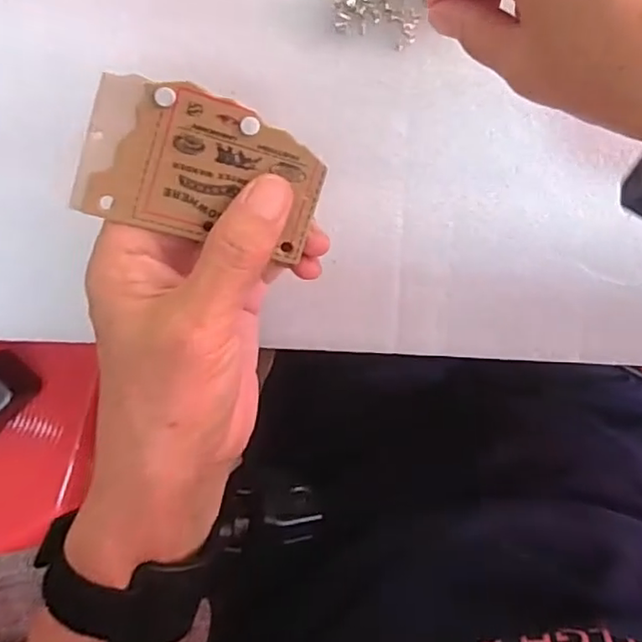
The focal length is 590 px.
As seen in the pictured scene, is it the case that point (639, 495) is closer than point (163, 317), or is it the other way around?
point (163, 317)

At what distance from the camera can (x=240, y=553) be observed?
29.0 cm

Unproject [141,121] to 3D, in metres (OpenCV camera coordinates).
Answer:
(-0.063, -0.073, 0.214)

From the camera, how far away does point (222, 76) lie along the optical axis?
27.7 centimetres

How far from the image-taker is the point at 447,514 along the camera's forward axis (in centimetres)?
31.1

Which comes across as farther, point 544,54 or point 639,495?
point 639,495

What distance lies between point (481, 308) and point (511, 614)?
12.6 centimetres

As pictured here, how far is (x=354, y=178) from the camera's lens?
0.279m

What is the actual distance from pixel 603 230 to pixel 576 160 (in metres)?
0.037

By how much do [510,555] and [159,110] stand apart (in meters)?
0.246

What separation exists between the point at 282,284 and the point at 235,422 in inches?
2.65

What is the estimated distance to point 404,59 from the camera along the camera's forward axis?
0.892 feet

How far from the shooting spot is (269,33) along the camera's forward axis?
27.6cm

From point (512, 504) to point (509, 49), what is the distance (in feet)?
0.746

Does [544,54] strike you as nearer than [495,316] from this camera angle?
Yes

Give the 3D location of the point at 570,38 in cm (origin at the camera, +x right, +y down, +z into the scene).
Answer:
(7.9, -9.0, 16.8)

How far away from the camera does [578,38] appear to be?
166 millimetres

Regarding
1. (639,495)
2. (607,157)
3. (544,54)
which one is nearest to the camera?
(544,54)

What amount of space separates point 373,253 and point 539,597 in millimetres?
165

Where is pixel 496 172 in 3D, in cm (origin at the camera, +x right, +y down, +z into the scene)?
(8.6, -7.3, 27.4)

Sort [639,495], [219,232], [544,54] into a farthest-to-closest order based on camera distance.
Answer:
1. [639,495]
2. [219,232]
3. [544,54]

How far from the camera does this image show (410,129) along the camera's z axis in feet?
0.896

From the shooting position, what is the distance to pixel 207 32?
0.915 feet
